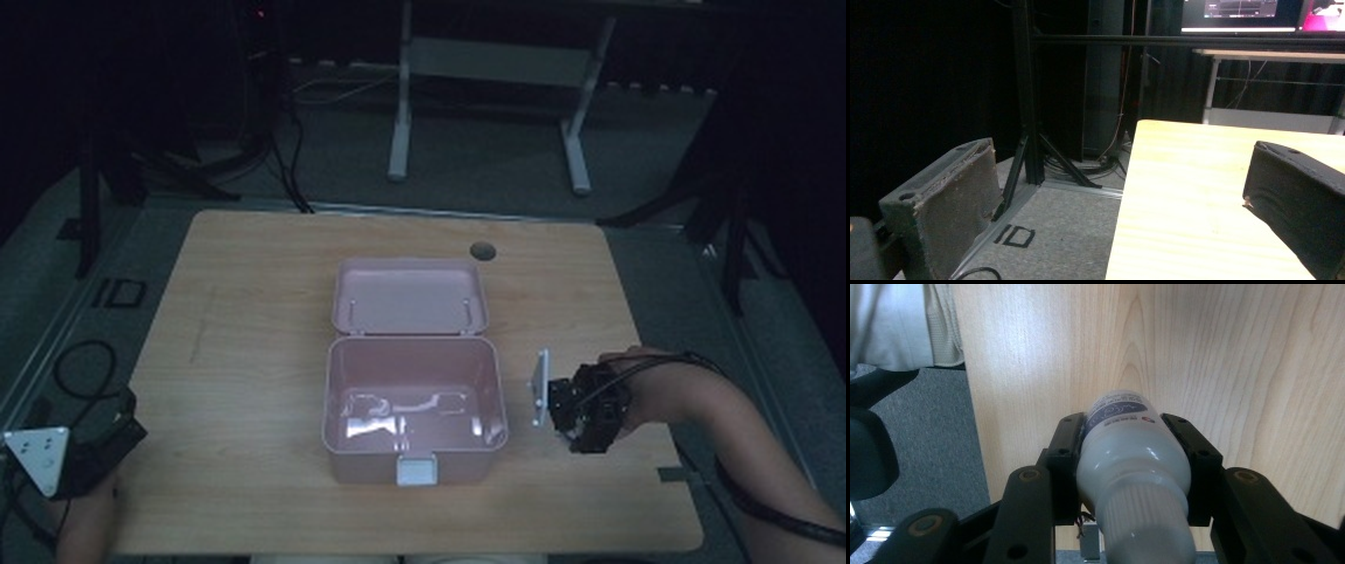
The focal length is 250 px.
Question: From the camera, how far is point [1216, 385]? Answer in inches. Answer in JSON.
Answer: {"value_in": 7.8}

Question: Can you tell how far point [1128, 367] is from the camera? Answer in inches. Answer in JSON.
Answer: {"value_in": 7.6}

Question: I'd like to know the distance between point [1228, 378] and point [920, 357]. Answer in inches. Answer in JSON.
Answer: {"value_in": 11.5}

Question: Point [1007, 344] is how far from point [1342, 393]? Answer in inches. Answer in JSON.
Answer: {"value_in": 10.4}

